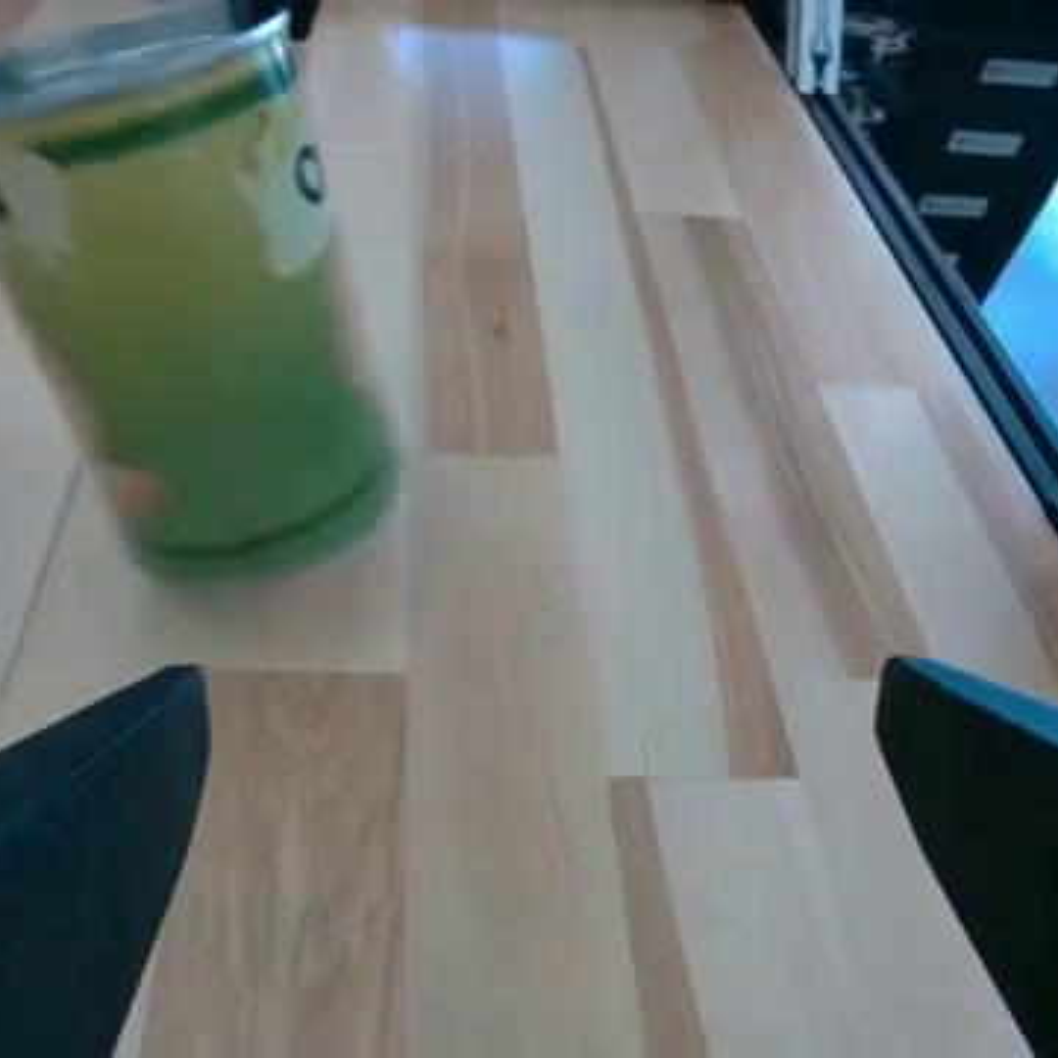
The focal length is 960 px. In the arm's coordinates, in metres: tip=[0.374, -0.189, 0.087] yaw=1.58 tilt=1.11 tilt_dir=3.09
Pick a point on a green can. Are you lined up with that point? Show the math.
Green can: at (168, 310)
Going straight down, the gripper lands at: (455, 986)
Gap right in the picture ≈ -0.061 m
Gap up in the picture ≈ 0.087 m
Picture right, in the arm's axes = (cos(yaw), sin(yaw)) = (cos(1.58), sin(1.58)) = (-0.009, 1.000)
Picture up, in the arm's axes = (-sin(yaw), cos(yaw)) = (-1.000, -0.009)
Move = gap right · picture right + gap up · picture up = -0.061 · (-0.009, 1.000) + 0.087 · (-1.000, -0.009) = (-0.086, -0.062) m
Target = tip + move = (0.374, -0.189) + (-0.086, -0.062) = (0.288, -0.251) m
Distance to move = √((-0.086)² + (-0.062)²) = 0.106 m
Lined up (within 0.02 m)? 0.106 ≥ 0.02, so no
